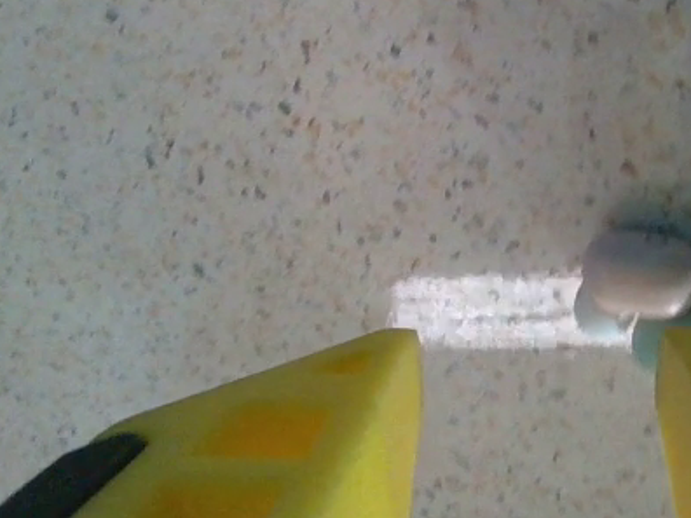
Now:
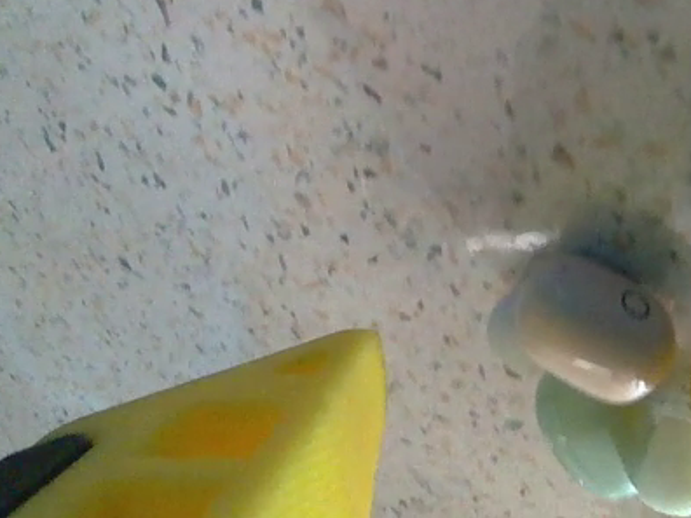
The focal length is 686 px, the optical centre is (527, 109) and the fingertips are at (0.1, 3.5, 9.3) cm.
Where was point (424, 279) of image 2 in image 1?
[499, 270]
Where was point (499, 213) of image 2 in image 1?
[573, 213]
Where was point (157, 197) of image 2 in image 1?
[253, 207]
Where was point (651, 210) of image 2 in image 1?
out of view
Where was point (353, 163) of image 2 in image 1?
[453, 175]
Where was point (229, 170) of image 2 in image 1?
[334, 182]
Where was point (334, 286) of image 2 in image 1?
[413, 281]
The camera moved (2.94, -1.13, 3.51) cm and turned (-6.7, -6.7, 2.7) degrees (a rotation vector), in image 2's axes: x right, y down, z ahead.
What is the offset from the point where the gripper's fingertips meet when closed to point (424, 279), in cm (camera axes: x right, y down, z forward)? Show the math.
In image 1: (499, 270)
Lens distortion: small
With the camera's turn undone = (499, 270) rotated by (6.7, 6.7, -2.7) degrees = (585, 187)
Disparity in x = 585 - 424 = 161 px
Pixels from centre = 585 - 527 = 58 px
Depth = (focal length × move right - pixels from centre × move ahead) / disparity = (686 × 2.94 - 58 × 3.51) / 161 = (2016.84 - 203.58) / 161 = 1813.26 / 161 = 11.3 cm
Right of the camera = (x - centre x) × depth / focal length = (424 - 527) × 11.3 / 686 = -1.7 cm
Down from the camera = (y - centre y) × depth / focal length = (279 - 109) × 11.3 / 686 = 2.8 cm
From the fingertips = (right, down, depth) - fingertips = (-1.7, 2.8, 11.3) - (0.1, 3.5, 9.3) = (-1.8, -0.7, 2.0) cm
If I closed now, would that point be between the fingertips? no
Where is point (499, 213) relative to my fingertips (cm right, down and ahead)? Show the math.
In image 1: (573, 213)
Lens distortion: small
With the camera's turn undone = (573, 213) rotated by (6.7, 6.7, -2.7) degrees = (657, 129)
Disparity in x = 657 - 499 = 158 px
Pixels from centre = 657 - 527 = 130 px
Depth = (focal length × move right - pixels from centre × move ahead) / disparity = (686 × 2.94 - 130 × 3.51) / 158 = (2016.84 - 456.3) / 158 = 1560.54 / 158 = 9.9 cm
Right of the camera = (x - centre x) × depth / focal length = (499 - 527) × 9.9 / 686 = -0.4 cm
Down from the camera = (y - centre y) × depth / focal length = (213 - 109) × 9.9 / 686 = 1.5 cm
From the fingertips = (right, down, depth) - fingertips = (-0.4, 1.5, 9.9) - (0.1, 3.5, 9.3) = (-0.5, -2.0, 0.6) cm
If I closed now, would that point be between the fingertips? maybe
